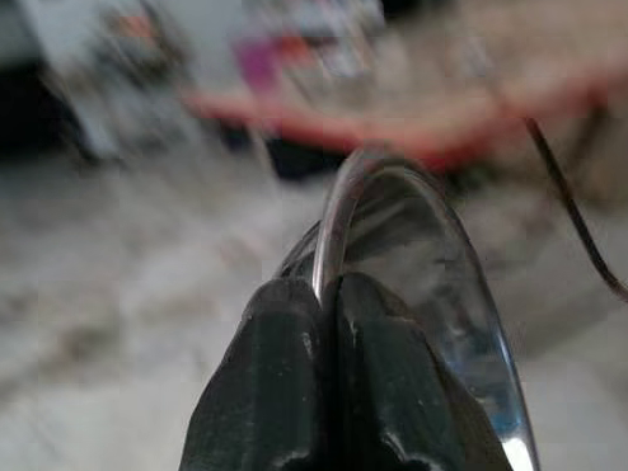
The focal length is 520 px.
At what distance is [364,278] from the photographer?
0.090 metres

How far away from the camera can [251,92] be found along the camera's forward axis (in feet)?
2.905

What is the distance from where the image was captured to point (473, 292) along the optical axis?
19.2 cm

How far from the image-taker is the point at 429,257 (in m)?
0.182

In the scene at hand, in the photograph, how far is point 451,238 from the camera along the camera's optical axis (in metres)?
0.182

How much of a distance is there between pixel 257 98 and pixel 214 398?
33.21 inches

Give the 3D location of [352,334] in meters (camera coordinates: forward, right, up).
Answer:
(0.073, 0.005, -0.014)

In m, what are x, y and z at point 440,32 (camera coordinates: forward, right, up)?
(0.824, 0.195, 0.314)

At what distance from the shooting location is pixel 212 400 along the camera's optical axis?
0.212 ft

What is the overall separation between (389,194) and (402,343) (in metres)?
0.090

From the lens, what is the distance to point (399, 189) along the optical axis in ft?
0.508

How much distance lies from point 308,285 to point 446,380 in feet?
0.098

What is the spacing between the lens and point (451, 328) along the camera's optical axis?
19.5 cm

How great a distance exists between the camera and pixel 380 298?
83 mm

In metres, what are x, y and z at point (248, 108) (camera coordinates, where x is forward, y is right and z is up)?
(0.848, -0.107, 0.206)
